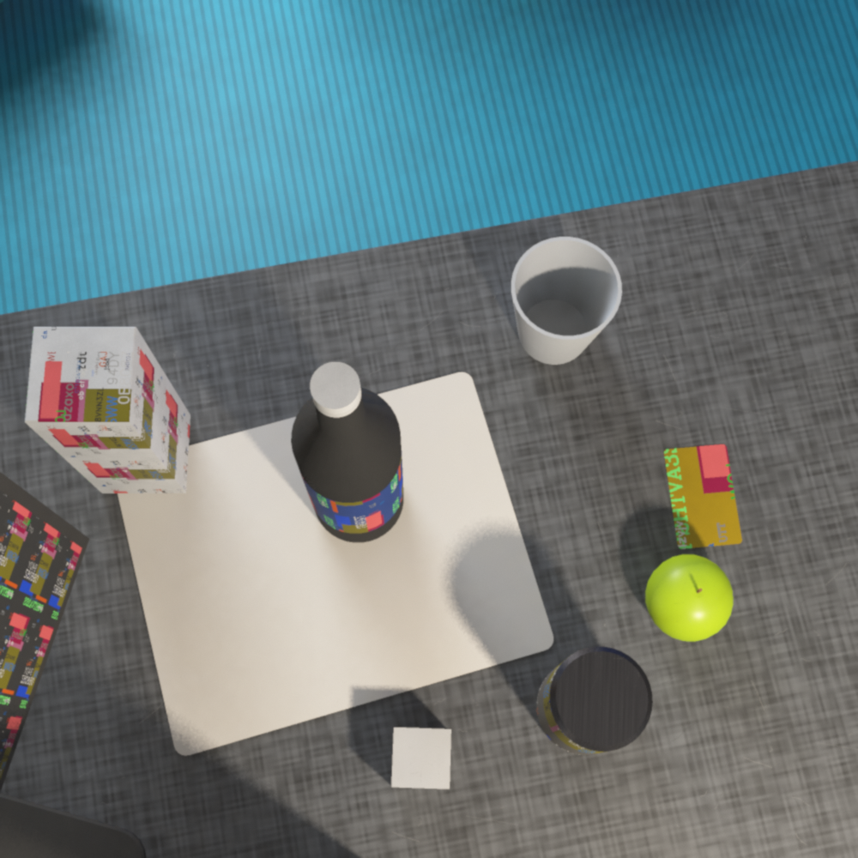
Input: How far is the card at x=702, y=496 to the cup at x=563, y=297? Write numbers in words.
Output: twenty-one centimetres
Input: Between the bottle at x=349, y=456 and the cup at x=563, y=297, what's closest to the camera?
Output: the bottle
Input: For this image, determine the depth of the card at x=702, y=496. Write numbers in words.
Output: one hundred three centimetres
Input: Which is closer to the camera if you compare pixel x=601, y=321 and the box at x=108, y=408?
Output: the box at x=108, y=408
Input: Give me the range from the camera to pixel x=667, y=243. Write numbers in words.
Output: one hundred nine centimetres
